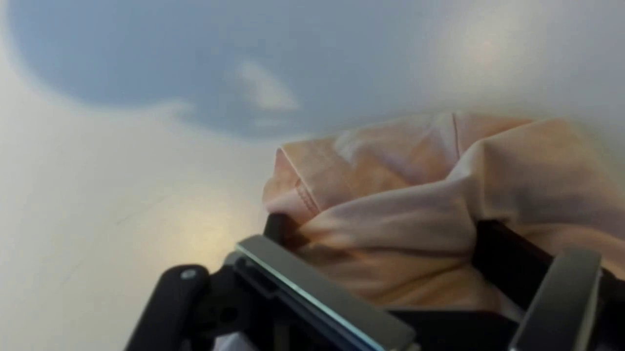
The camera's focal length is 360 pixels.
The 3D distance between pixel (x=343, y=139) and pixel (x=528, y=58) comes to 9.7 centimeters.
Looking through the camera, pixel (x=528, y=58) is about 17.2 centimeters away.
For pixel (x=343, y=139) versus pixel (x=432, y=267), closer to the camera is pixel (x=432, y=267).
The distance from the camera to pixel (x=449, y=267) is 14.8 centimeters.
